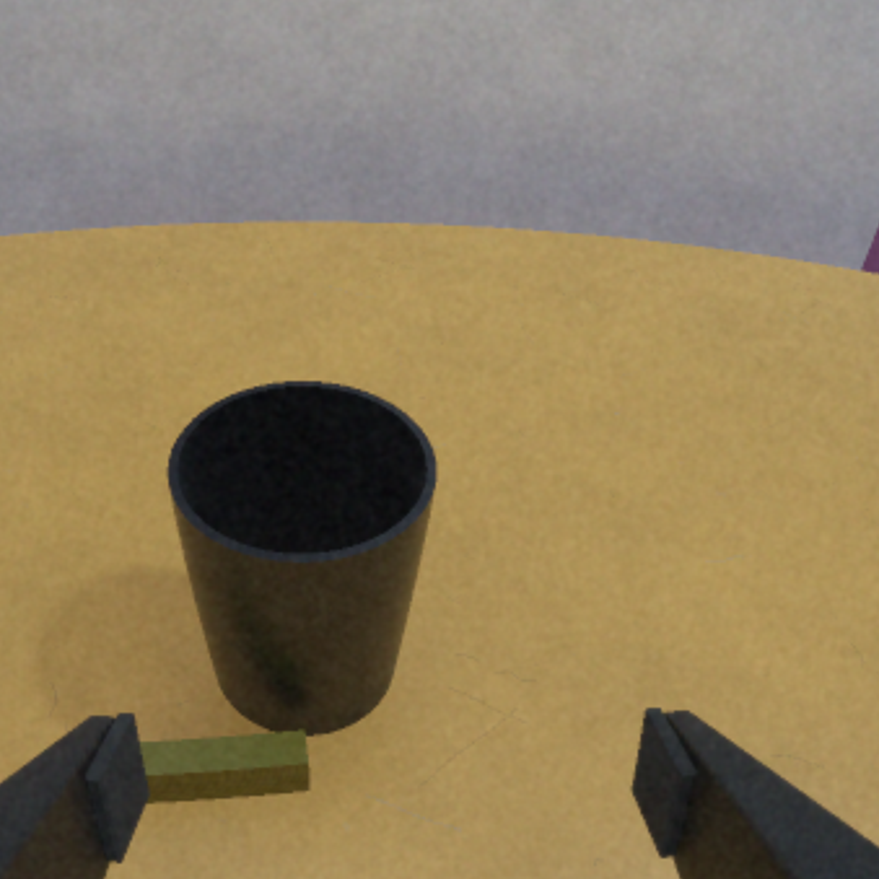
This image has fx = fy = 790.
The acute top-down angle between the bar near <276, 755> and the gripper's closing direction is 9°.
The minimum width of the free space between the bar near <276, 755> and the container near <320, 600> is 7 mm.
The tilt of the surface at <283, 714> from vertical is 3°.
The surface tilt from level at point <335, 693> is 87°.
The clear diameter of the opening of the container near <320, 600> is 63 mm.
